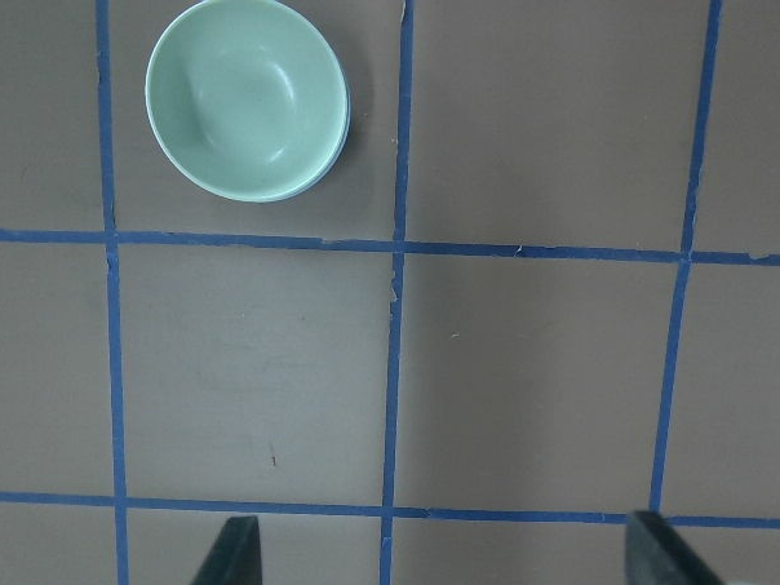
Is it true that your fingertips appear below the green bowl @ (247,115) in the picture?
Yes.

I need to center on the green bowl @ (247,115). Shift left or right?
Left.

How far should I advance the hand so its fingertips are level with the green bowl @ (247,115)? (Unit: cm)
33.2 centimetres.

